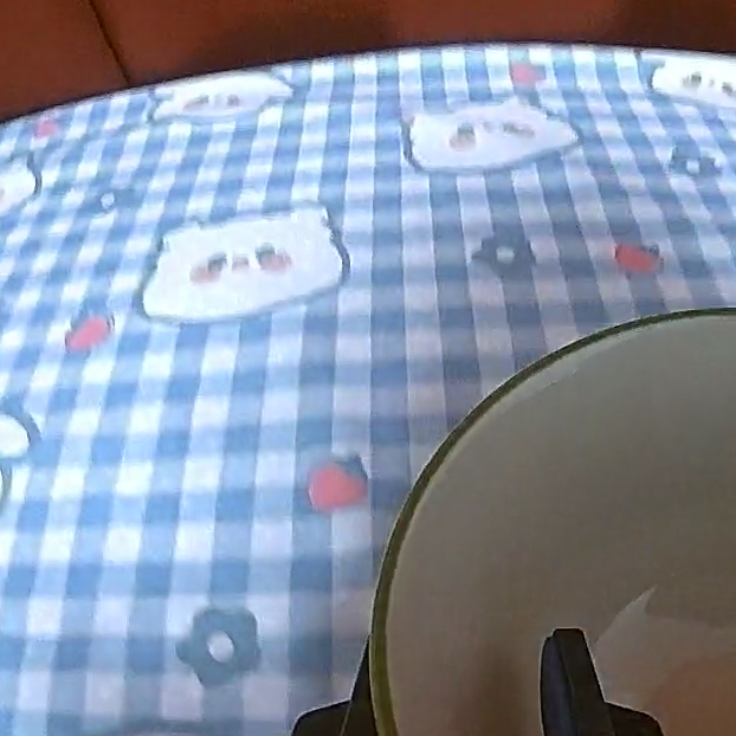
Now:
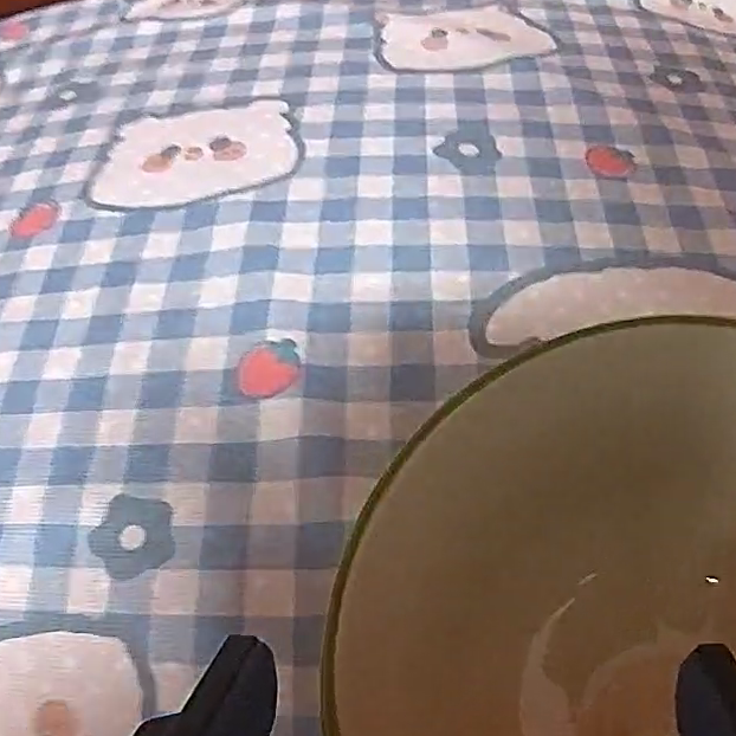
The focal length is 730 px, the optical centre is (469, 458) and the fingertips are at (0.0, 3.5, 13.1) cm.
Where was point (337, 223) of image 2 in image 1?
[388, 335]
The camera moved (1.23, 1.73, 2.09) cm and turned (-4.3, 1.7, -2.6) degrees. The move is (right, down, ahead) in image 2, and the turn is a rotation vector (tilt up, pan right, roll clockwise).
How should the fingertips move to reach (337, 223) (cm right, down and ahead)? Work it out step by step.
Same point in image 1: (388, 335)
Lens distortion: too large to triangulate
Depth ≈ 27.6 cm
Right of the camera ≈ -5.2 cm
Down from the camera ≈ -9.4 cm
From the fingertips = (right, down, depth) - fingertips = (-5.2, -9.4, 27.6) - (0.0, 3.5, 13.1) = (-5.2, -12.9, 14.5) cm
Between the fingers? no
